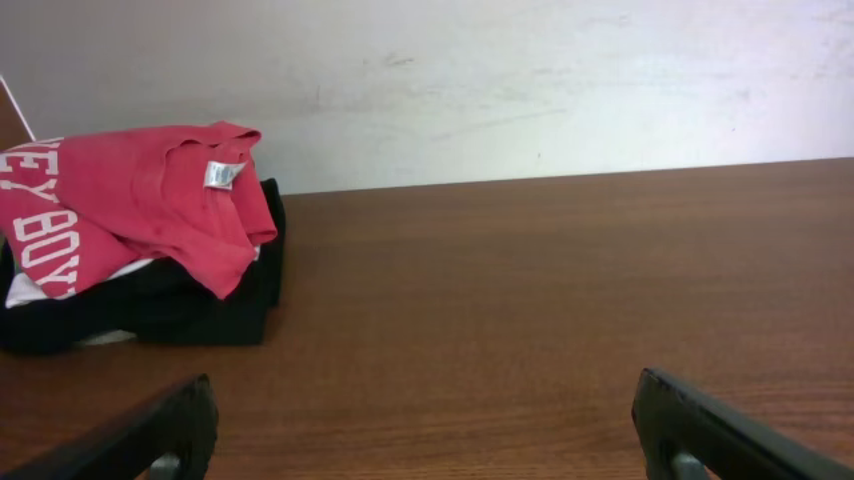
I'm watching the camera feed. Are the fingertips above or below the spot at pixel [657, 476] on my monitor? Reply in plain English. The fingertips appear above the spot at pixel [657, 476] in the photo.
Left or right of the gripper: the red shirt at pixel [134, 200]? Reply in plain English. Relative to my fingers, the red shirt at pixel [134, 200] is on my left.
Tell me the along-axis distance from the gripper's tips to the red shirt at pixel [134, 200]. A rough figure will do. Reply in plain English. Along the gripper's pointing direction, the red shirt at pixel [134, 200] lies ahead of the fingertips by 0.27m.
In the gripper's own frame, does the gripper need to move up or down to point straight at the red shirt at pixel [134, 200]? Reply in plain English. In the gripper's own frame, pointing straight at the red shirt at pixel [134, 200] requires the gripper to move down.
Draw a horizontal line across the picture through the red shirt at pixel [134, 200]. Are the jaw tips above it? No.
